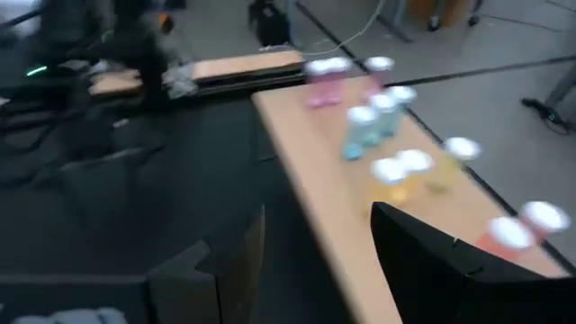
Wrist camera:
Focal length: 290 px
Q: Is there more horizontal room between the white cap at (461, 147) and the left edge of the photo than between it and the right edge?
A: Yes
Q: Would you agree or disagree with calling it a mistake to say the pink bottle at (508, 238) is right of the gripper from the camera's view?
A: Disagree
